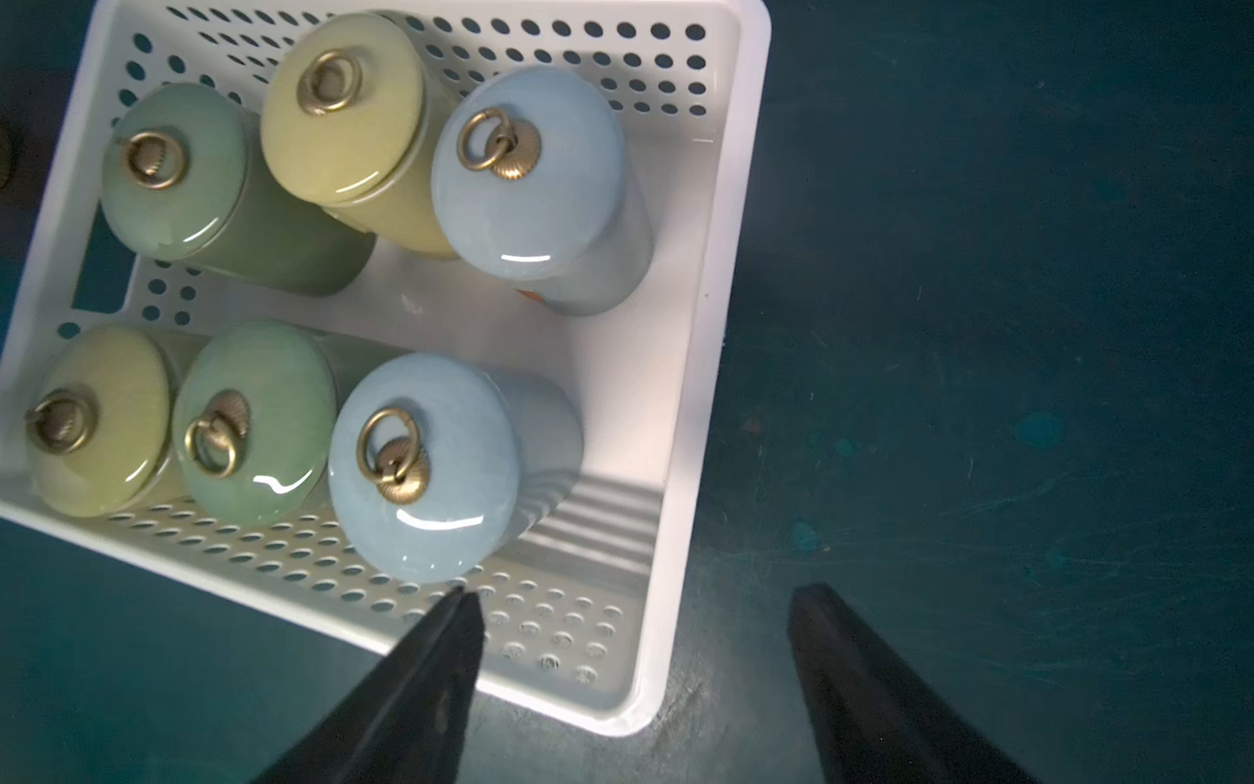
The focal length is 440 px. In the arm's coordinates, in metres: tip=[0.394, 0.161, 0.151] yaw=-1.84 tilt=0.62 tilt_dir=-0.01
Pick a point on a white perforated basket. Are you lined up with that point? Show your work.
White perforated basket: pixel (581, 592)
Going straight down, the gripper lands at: (658, 555)
Error right in the image: about -0.042 m
Error up in the image: about -0.030 m
Image right, in the arm's axes = (cos(yaw), sin(yaw)) = (cos(-1.84), sin(-1.84)) = (-0.266, -0.964)
Image up, in the arm's axes = (-sin(yaw), cos(yaw)) = (0.964, -0.266)
Move = error right * image right + error up * image up = -0.042 * (-0.266, -0.964) + (-0.030) * (0.964, -0.266) = (-0.018, 0.048) m
Target = tip + move = (0.394, 0.161) + (-0.018, 0.048) = (0.376, 0.209) m
Distance to move = sqrt((-0.018)^2 + 0.048^2) = 0.051 m
Lined up (within 0.02 m)? 0.051 >= 0.02, so no
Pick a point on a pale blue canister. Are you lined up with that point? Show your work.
Pale blue canister: pixel (537, 197)
Going straight down, the gripper lands at: (658, 555)
Error right in the image: about -0.042 m
Error up in the image: about 0.118 m
Image right, in the arm's axes = (cos(yaw), sin(yaw)) = (cos(-1.84), sin(-1.84)) = (-0.266, -0.964)
Image up, in the arm's axes = (-sin(yaw), cos(yaw)) = (0.964, -0.266)
Move = error right * image right + error up * image up = -0.042 * (-0.266, -0.964) + 0.118 * (0.964, -0.266) = (0.125, 0.009) m
Target = tip + move = (0.394, 0.161) + (0.125, 0.009) = (0.519, 0.170) m
Distance to move = sqrt(0.125^2 + 0.009^2) = 0.125 m
Lined up (within 0.02 m)? 0.125 >= 0.02, so no
